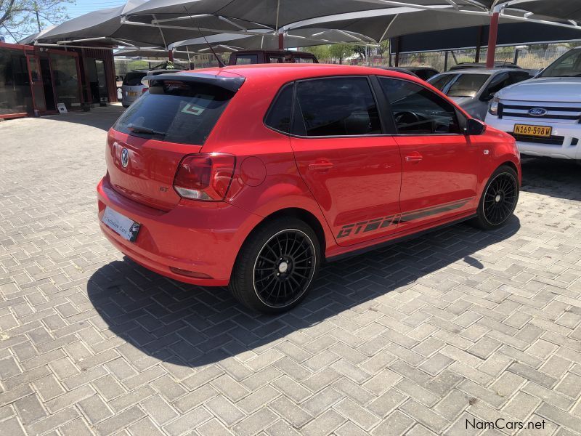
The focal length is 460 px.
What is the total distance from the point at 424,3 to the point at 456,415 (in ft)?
41.4

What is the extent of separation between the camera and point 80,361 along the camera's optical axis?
111 inches

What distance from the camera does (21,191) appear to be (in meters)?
6.73

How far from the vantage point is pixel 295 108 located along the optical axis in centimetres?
324

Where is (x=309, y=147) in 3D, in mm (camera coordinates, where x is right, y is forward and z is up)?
(134, 3207, 488)

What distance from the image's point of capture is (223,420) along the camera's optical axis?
2348mm

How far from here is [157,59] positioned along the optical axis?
39.7m

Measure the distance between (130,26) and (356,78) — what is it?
661 inches

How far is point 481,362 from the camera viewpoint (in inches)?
111

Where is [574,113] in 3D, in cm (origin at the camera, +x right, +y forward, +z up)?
(384, 621, 141)

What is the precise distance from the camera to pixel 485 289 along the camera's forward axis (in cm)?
373

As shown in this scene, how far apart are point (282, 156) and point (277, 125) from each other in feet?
0.78

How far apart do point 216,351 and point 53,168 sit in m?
6.90

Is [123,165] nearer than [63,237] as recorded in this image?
Yes

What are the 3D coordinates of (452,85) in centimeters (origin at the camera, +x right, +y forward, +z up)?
(355, 1012, 292)

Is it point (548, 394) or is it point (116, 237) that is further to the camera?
point (116, 237)

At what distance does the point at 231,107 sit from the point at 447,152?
2.16 metres

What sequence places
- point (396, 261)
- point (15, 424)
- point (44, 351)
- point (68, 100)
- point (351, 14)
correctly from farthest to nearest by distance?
1. point (68, 100)
2. point (351, 14)
3. point (396, 261)
4. point (44, 351)
5. point (15, 424)

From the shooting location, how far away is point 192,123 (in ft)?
9.95

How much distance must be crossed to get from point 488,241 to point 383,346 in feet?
7.78

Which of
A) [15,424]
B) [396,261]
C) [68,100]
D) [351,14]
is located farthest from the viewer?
[68,100]

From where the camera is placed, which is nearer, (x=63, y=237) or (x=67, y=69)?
(x=63, y=237)

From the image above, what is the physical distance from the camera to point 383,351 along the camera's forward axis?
9.59 ft
